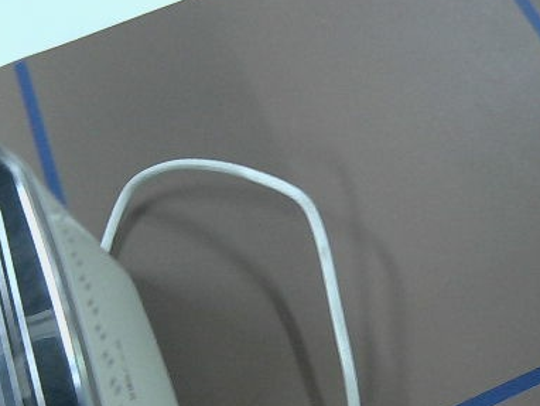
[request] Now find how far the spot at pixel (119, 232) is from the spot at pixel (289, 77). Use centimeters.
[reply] 17.8
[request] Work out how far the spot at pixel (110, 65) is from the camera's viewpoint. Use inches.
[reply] 21.8
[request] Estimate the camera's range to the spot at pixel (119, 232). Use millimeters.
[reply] 493
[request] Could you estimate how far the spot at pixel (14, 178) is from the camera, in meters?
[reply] 0.315
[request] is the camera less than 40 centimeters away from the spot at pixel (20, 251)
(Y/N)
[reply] Y.
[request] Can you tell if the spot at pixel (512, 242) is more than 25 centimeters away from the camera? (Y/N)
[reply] Y.
